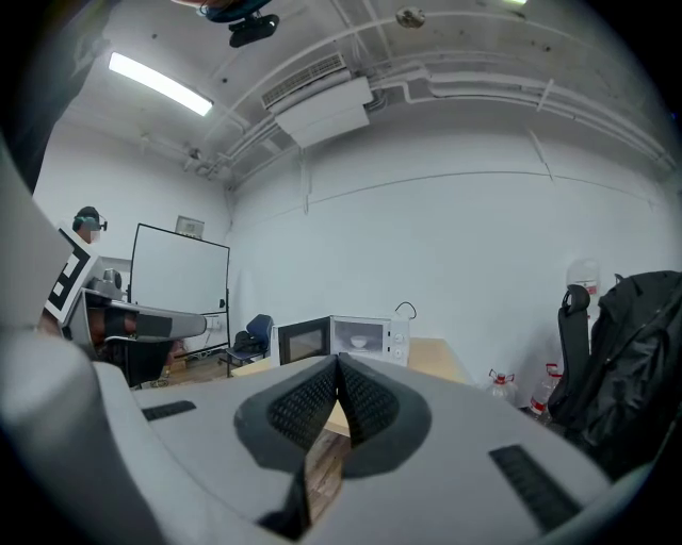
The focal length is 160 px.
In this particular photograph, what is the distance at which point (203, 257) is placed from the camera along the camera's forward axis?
1531 mm

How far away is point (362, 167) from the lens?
1.444m

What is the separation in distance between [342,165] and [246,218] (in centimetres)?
162.2

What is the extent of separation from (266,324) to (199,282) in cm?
92.6

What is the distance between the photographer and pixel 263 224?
1970 mm

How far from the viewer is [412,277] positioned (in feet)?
3.851

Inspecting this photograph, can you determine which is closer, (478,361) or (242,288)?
(478,361)

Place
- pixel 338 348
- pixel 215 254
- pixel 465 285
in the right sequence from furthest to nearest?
pixel 215 254
pixel 465 285
pixel 338 348

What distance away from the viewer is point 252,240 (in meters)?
2.048

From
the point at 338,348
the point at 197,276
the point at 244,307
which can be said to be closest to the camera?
the point at 338,348

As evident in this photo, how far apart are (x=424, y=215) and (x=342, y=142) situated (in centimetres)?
132.2

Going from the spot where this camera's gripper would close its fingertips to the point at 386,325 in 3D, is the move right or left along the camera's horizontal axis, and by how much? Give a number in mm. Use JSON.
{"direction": "right", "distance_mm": 214}

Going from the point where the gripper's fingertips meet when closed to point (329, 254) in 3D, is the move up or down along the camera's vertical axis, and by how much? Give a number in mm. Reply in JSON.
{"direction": "up", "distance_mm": 208}

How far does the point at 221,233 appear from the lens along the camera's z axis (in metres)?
2.246

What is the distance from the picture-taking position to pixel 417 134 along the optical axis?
1.231 metres

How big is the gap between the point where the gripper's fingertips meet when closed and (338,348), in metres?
0.817

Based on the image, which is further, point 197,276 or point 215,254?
point 215,254

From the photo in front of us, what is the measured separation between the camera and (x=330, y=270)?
4.847 ft

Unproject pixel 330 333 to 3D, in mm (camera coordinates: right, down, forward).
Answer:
(-59, 335, 827)

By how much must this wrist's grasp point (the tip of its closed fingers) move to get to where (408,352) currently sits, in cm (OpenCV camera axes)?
(30.3, 30.9, 53.2)

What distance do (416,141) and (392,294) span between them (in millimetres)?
1494

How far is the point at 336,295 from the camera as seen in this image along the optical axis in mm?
1431

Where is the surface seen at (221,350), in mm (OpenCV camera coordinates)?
(-1854, 1222, 1978)

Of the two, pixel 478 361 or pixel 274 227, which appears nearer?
pixel 478 361

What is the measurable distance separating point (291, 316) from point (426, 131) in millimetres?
2376

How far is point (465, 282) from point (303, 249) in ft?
4.857

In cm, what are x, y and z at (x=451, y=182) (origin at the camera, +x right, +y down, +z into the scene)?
(91.4, -74.4, 109.0)
